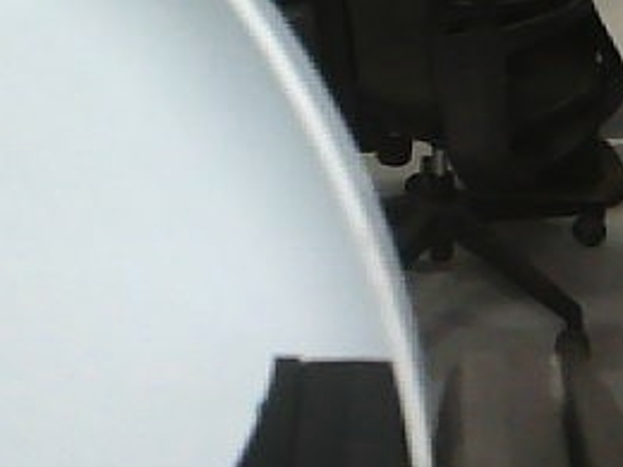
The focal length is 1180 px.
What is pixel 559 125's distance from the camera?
1830 millimetres

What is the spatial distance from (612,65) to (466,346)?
524mm

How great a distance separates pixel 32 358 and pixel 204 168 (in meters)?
0.032

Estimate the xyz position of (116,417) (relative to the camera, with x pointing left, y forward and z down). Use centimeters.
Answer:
(2.2, 14.3, 2.1)

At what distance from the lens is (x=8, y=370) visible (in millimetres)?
147

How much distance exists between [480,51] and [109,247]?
1574 millimetres

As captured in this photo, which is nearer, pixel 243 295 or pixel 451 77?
pixel 243 295

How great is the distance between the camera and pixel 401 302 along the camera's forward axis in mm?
124

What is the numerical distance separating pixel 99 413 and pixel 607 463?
0.071 metres

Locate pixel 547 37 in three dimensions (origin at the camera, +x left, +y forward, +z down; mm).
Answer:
(-356, 1745, -296)

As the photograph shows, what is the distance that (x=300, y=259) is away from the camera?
0.427 ft

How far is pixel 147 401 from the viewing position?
142mm

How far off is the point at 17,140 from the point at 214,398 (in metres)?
0.038

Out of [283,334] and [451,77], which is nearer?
[283,334]

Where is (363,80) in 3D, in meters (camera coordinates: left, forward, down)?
(-0.077, 1.754, -0.229)

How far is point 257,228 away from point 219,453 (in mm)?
27

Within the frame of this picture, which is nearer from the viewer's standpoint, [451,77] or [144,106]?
[144,106]

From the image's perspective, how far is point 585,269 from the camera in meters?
2.162

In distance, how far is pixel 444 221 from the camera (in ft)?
6.623

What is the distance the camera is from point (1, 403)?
14.8cm

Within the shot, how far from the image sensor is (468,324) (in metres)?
2.009
